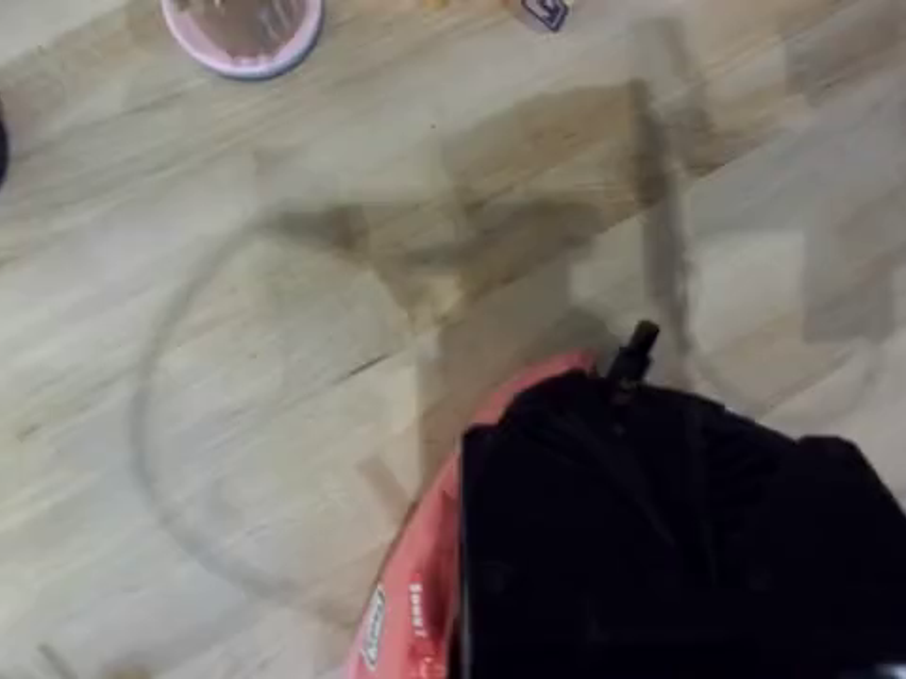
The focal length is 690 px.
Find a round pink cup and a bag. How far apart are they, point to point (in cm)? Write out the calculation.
Round pink cup: at (242, 29), depth ≈ 32.9 cm
Bag: at (418, 585), depth ≈ 30.4 cm
Gap in the image plane ≈ 27.1 cm
Depth gap = 32.9 - 30.4 = 2.5 cm
Total distance = sqrt(gap in the image plane^2 + depth gap^2) = sqrt(27.1^2 + 2.5^2) = 27.2 cm
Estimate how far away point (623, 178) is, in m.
0.389
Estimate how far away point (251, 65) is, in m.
0.356
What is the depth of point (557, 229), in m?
0.385
